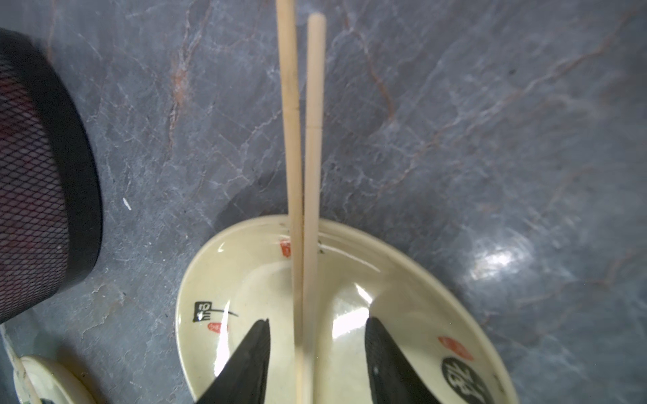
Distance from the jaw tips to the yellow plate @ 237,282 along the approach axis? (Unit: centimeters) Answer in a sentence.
The along-axis distance from the fingertips to the yellow plate @ 237,282 works out to 1.8 cm.
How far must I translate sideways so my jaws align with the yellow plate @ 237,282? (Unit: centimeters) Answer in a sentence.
I need to move sideways to line up with the yellow plate @ 237,282, and the move is 3.9 cm left.
